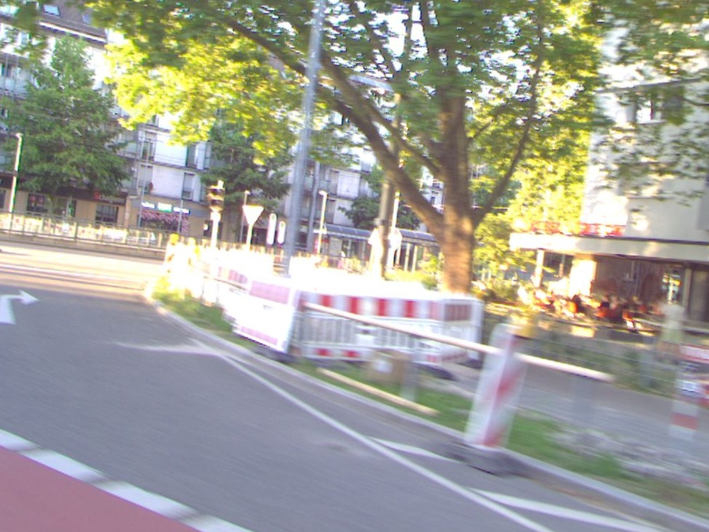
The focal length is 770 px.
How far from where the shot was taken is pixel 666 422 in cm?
982

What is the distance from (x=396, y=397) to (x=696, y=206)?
22.1 m

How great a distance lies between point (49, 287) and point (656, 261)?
21.2 m

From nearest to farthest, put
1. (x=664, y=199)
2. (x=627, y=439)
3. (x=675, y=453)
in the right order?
(x=675, y=453) → (x=627, y=439) → (x=664, y=199)

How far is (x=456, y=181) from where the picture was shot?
20127mm

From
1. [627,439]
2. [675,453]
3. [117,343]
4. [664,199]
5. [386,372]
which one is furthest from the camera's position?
[664,199]

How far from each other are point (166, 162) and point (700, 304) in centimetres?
4941

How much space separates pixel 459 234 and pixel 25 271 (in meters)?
11.7

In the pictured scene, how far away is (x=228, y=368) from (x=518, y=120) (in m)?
17.5

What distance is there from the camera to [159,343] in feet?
36.8

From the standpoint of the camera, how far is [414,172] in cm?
2320

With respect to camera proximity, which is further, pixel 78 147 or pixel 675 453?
pixel 78 147

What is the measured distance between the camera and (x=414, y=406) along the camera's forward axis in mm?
8259

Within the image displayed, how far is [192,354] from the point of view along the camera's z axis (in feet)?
35.3

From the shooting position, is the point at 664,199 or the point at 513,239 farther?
the point at 513,239

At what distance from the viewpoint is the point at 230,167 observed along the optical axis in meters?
63.4

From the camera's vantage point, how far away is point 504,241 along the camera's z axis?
115ft

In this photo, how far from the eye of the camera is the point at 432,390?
959 cm

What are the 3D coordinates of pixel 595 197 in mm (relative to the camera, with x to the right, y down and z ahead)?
(9678, -2630, 30866)

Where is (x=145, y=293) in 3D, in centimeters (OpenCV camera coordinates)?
(-537, 69, 1994)

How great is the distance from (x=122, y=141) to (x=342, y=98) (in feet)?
148

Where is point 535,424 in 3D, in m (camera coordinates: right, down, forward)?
(1.94, 1.63, 8.26)

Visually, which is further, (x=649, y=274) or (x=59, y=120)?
(x=59, y=120)
